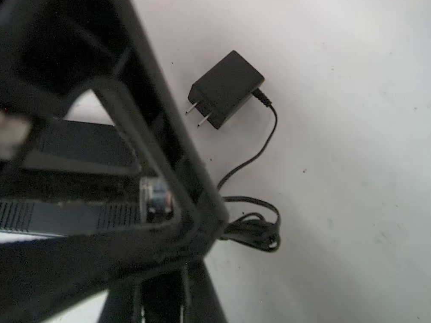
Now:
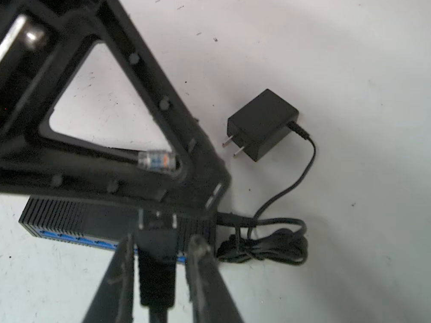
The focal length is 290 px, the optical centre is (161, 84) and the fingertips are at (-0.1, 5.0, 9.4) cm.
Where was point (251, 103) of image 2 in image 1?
[217, 67]
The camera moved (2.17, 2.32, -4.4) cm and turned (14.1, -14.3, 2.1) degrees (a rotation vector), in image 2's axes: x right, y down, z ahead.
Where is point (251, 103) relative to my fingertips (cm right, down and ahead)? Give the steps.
Match in image 1: (217, 67)
Lens distortion: small
With the camera's turn undone = (217, 67) rotated by (-14.1, 14.3, -2.1) degrees = (300, 137)
Shift in x = 300 - 251 = 49 px
Pixels from centre = 300 - 161 = 139 px
Depth = (focal length * move right - pixels from centre * move ahead) / shift = (290 * 2.17 - 139 * (-4.4)) / 49 = (629.3 - (-611.6)) / 49 = 1240.9 / 49 = 25.3 cm
Right of the camera: about 7.9 cm
Down from the camera: about 1.5 cm
Offset = (right, down, depth) - fingertips = (7.9, 1.5, 25.3) - (-0.1, 5.0, 9.4) = (8.0, -3.5, 15.9) cm
Between the fingers? no
